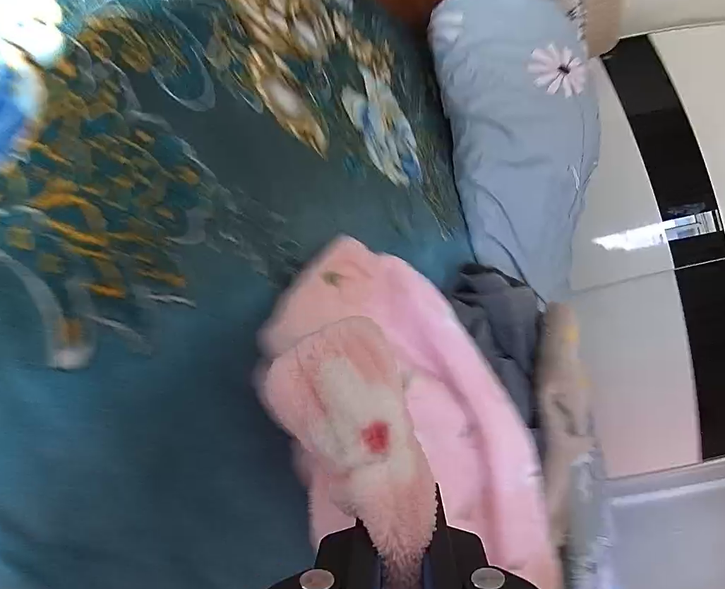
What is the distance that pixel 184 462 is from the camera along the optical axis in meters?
0.193

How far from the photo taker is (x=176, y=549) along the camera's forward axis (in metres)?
0.169

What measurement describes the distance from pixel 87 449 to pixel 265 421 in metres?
0.115

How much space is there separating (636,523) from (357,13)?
3.734 m

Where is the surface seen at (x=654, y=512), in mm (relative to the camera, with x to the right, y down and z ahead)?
(2400, 1670, 2621)

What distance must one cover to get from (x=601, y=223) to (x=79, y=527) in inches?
76.93

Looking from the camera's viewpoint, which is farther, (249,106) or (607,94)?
(607,94)

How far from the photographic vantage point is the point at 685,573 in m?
1.873

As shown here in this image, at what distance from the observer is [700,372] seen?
1519 millimetres

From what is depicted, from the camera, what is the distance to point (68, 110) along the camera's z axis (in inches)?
7.18

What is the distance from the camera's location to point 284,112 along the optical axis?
0.374 meters

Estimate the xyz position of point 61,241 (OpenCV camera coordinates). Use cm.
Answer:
(-14.1, -3.3, 16.9)

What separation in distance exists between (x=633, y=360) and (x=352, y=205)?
1805 millimetres

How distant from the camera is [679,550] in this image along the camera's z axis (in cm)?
209.4

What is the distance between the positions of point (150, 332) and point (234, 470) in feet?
0.289

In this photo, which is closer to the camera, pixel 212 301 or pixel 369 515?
pixel 369 515

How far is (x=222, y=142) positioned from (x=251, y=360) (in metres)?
0.160

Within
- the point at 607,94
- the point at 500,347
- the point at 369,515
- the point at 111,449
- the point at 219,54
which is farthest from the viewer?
the point at 607,94

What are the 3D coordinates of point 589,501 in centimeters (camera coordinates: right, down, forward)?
(59.1, 51.3, 91.5)

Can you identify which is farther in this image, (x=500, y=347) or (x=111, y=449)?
(x=500, y=347)

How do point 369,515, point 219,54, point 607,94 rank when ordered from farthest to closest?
point 607,94 → point 219,54 → point 369,515

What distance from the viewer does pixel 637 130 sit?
58.86 inches

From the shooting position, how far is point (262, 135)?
33.7 centimetres
